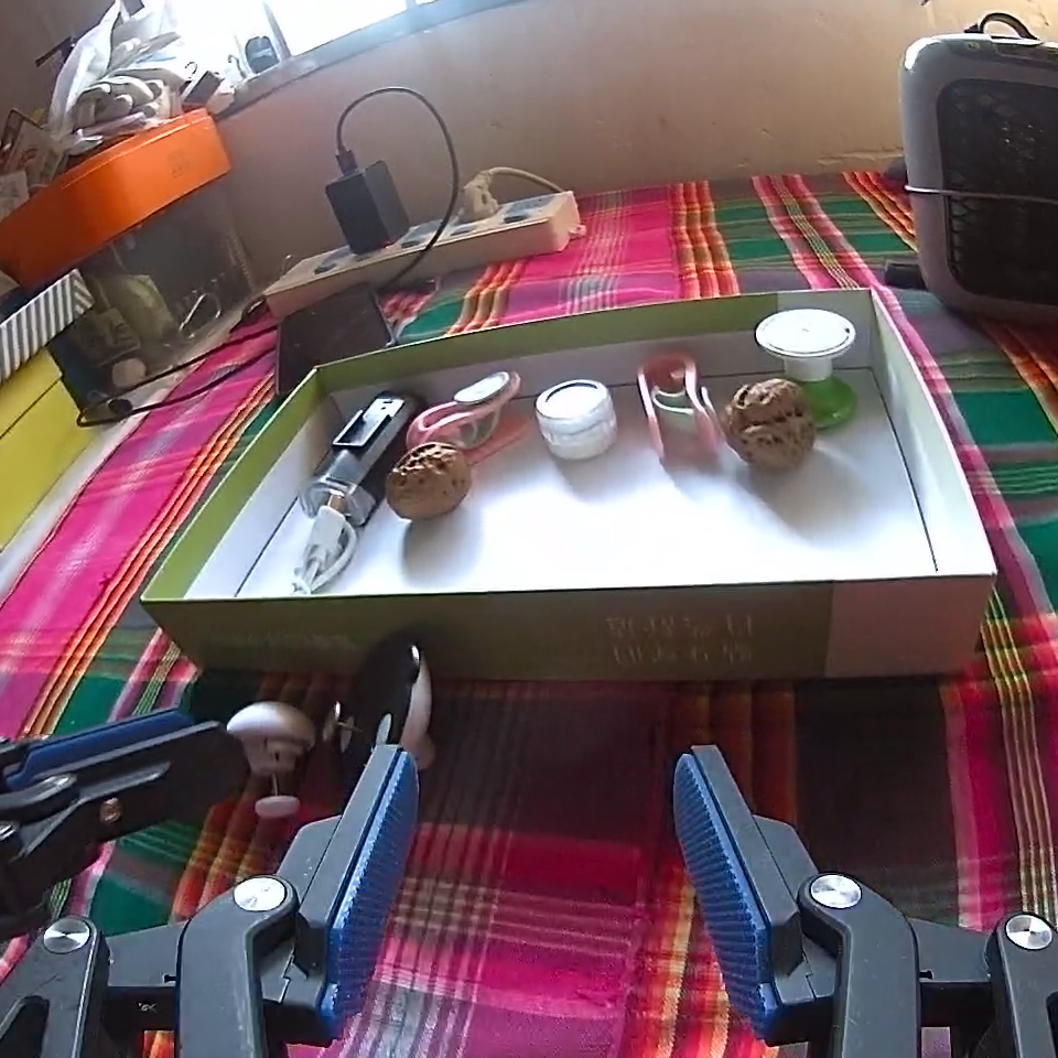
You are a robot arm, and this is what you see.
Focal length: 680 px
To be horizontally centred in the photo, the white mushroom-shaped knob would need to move right.
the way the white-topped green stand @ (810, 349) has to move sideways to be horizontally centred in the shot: left.
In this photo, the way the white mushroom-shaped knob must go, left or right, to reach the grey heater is right.
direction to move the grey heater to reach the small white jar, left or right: left
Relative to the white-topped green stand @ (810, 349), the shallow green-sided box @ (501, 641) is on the left in the image.
